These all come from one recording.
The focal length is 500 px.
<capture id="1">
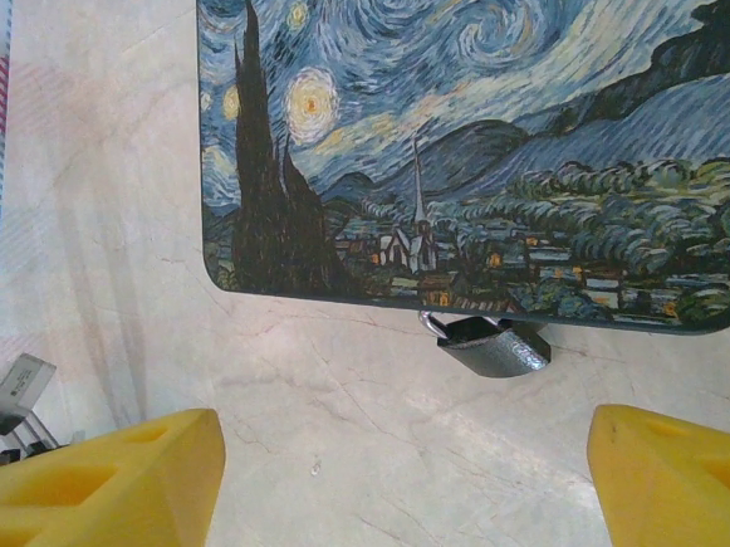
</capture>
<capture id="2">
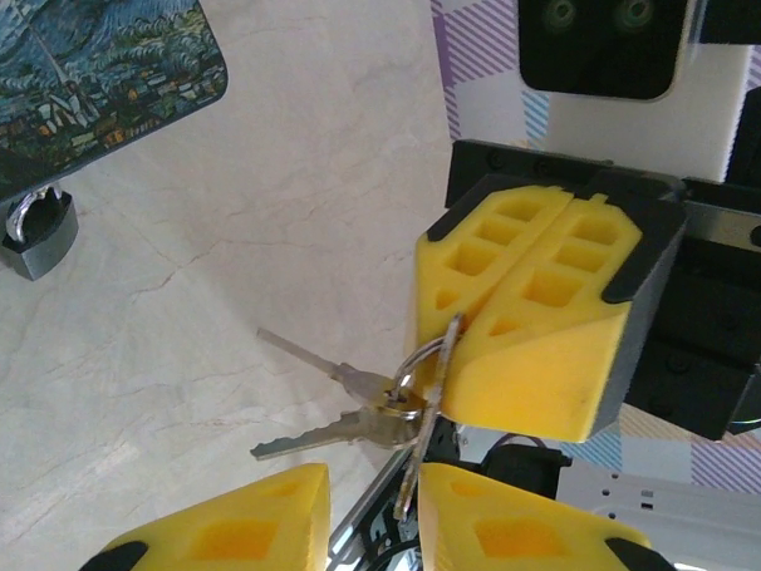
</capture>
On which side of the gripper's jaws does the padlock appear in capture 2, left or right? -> left
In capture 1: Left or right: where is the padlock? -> right
